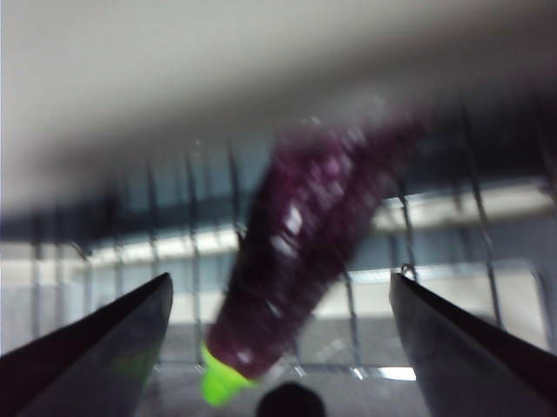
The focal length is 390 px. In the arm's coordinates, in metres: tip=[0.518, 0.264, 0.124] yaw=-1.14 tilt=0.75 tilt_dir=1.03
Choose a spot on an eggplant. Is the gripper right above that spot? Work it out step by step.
Eggplant: at (329, 177)
Spot straight below the gripper: (285, 282)
Error right in the picture ≈ 0.025 m
Error up in the picture ≈ 0.028 m
Picture right, in the arm's axes = (cos(yaw), sin(yaw)) = (cos(-1.14), sin(-1.14)) = (0.418, -0.909)
Picture up, in the arm's axes = (-sin(yaw), cos(yaw)) = (0.909, 0.418)
Move = error right × picture right + error up × picture up = 0.025 × (0.418, -0.909) + 0.028 × (0.909, 0.418) = (0.036, -0.011) m
New position = tip + move = (0.518, 0.264) + (0.036, -0.011) = (0.554, 0.253) m
Length of the move = √(0.036² + (-0.011)²) = 0.038 m
Lined up (within 0.02 m)? 0.038 ≥ 0.02, so no
